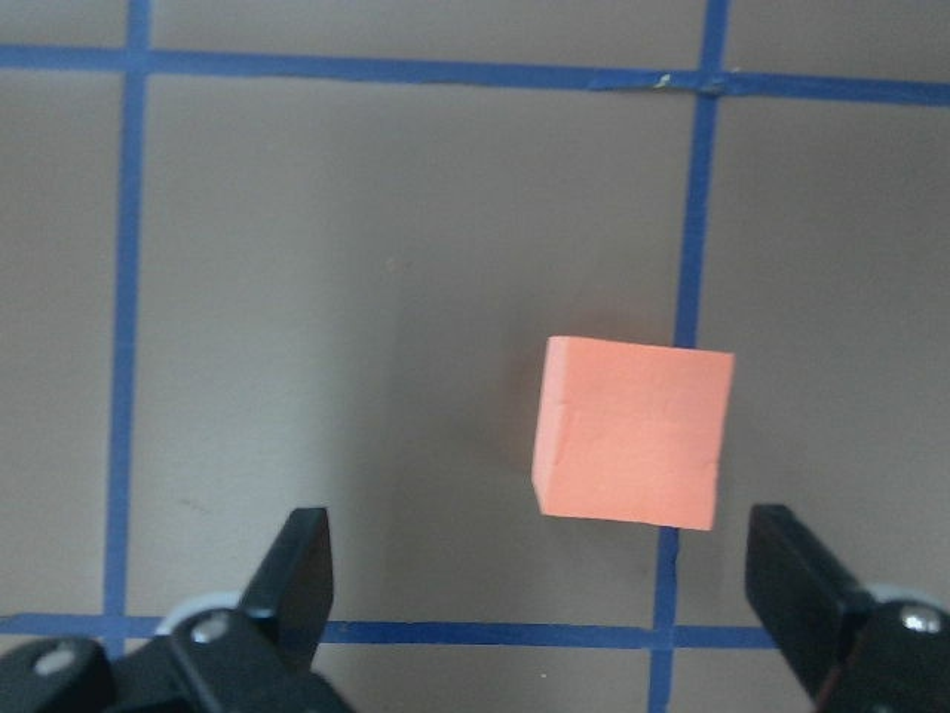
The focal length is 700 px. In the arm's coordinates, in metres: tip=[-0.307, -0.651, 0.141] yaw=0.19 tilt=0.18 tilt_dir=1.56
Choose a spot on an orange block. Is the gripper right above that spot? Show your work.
Orange block: pixel (628, 444)
Spot straight below the gripper: (509, 435)
Gap right in the picture ≈ 0.039 m
Gap up in the picture ≈ 0.004 m
Picture right, in the arm's axes = (cos(yaw), sin(yaw)) = (cos(0.19), sin(0.19)) = (0.982, 0.189)
Picture up, in the arm's axes = (-sin(yaw), cos(yaw)) = (-0.189, 0.982)
Move = gap right × picture right + gap up × picture up = 0.039 × (0.982, 0.189) + 0.004 × (-0.189, 0.982) = (0.038, 0.011) m
New position = tip + move = (-0.307, -0.651) + (0.038, 0.011) = (-0.269, -0.640) m
Length of the move = √(0.038² + 0.011²) = 0.040 m
Lined up (within 0.02 m)? 0.040 ≥ 0.02, so no
